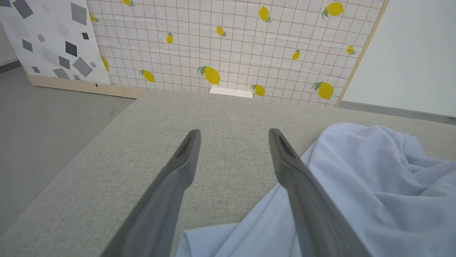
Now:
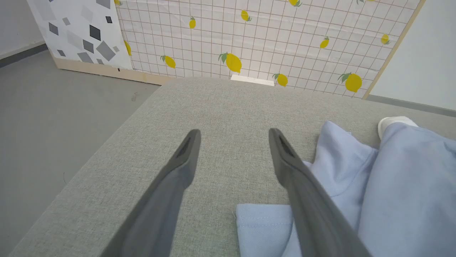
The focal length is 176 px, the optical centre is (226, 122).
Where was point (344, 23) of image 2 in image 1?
[312, 36]
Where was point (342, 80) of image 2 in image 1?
[316, 89]
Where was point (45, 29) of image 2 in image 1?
[18, 46]
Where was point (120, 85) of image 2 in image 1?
[98, 101]
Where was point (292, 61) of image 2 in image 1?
[268, 72]
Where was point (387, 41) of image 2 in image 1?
[353, 51]
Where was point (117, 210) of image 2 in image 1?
[80, 227]
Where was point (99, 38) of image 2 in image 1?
[75, 54]
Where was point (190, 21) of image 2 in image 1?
[167, 37]
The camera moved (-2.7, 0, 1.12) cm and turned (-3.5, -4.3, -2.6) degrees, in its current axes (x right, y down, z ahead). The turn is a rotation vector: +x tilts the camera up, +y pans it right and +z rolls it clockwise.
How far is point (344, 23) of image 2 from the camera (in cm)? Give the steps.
Match in image 1: (312, 36)
Lens distortion: small
Corrected for the turn = (312, 36) rotated by (3.5, 4.3, 2.6) degrees = (337, 23)
Parallax in x = 337 - 344 = -7 px, too small to triangulate
Depth by eye ≈ 65.4 cm
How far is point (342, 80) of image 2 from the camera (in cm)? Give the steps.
Match in image 1: (316, 89)
Lens distortion: small
Corrected for the turn = (316, 89) rotated by (3.5, 4.3, 2.6) degrees = (336, 81)
Parallax in x = 336 - 342 = -6 px, too small to triangulate
Depth by eye ≈ 78.7 cm
